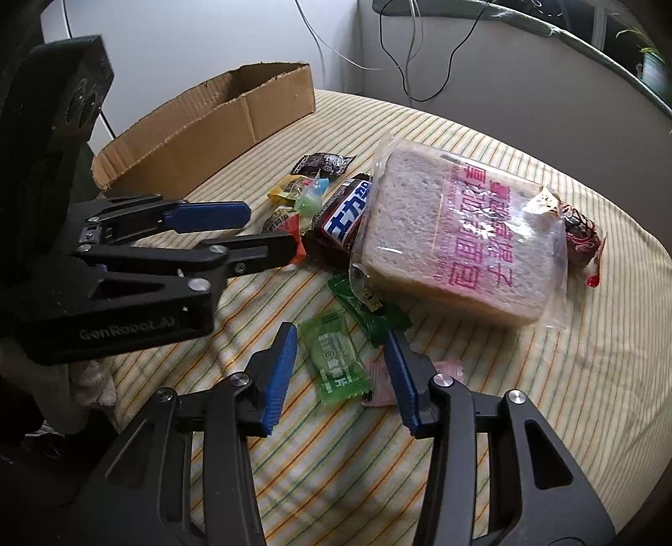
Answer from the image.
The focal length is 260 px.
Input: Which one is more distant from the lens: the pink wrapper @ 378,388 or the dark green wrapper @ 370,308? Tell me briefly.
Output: The dark green wrapper is more distant.
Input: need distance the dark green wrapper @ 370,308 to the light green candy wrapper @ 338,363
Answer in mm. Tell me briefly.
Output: It's about 32 mm.
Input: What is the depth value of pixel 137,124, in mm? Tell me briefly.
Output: Around 227 mm.
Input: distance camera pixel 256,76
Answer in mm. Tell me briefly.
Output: Close to 292 mm.
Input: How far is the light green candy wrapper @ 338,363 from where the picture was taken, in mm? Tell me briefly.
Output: The light green candy wrapper @ 338,363 sits about 115 mm away.
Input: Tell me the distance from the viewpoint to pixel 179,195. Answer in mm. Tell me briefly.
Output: 199 mm or so.
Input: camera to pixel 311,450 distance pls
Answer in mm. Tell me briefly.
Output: Depth: 97 mm.
